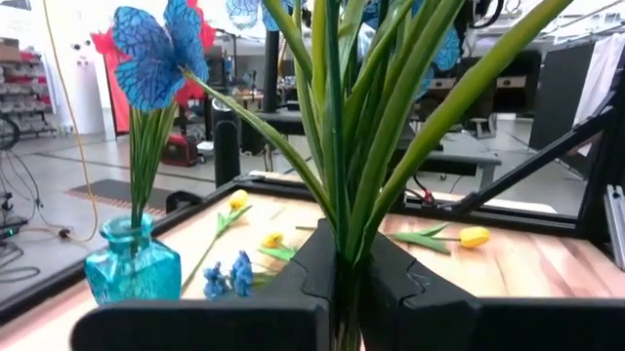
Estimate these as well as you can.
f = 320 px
- camera range to the point at (42, 318): 34 centimetres.
- camera range to the point at (545, 114): 473 centimetres.
- camera range to the point at (206, 285): 37 centimetres.
- camera range to the point at (42, 152): 421 centimetres.
- camera range to the point at (576, 277): 46 centimetres.
- camera range to the point at (90, 189): 278 centimetres.
- the point at (71, 249) distance from viewpoint: 203 centimetres.
